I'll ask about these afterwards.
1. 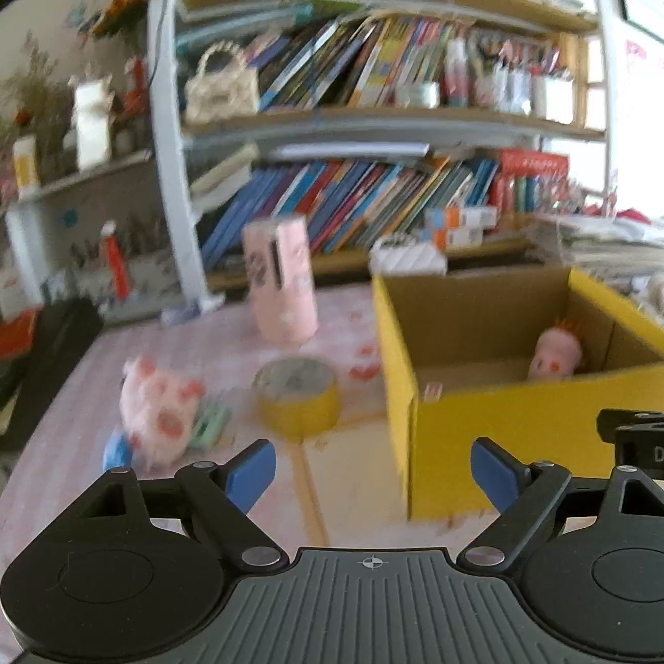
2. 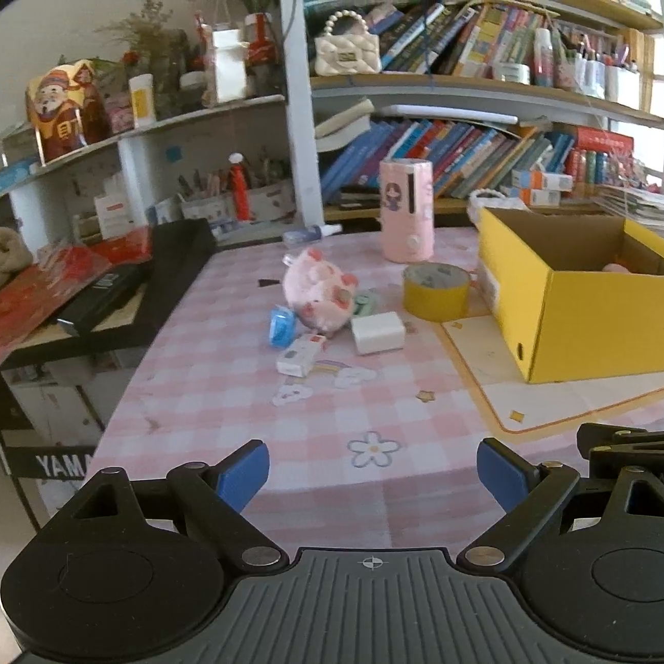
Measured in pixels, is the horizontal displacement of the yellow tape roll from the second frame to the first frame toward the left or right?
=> left
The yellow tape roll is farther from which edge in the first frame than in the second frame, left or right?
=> right
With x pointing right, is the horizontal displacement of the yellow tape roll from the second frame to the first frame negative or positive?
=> negative
